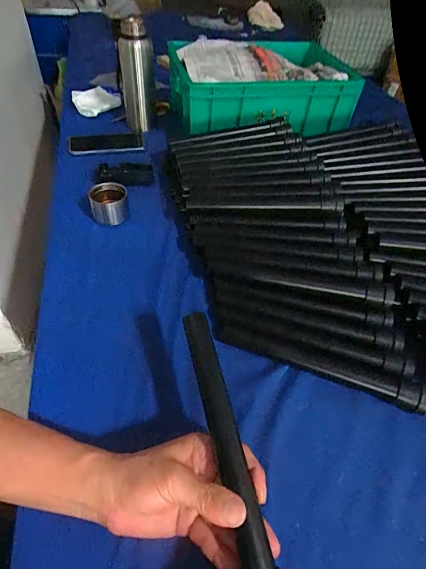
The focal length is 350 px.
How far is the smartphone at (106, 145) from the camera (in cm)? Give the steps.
Edge pixels: (68, 146), (143, 141)
True size across the view: about 16.8 cm
Size in the image = sqrt((143 - 68)^2 + (146 - 141)^2) = 75 px
Depth = focal length * true size / size in the image = 350 * 16.8 / 75 = 78.4 cm
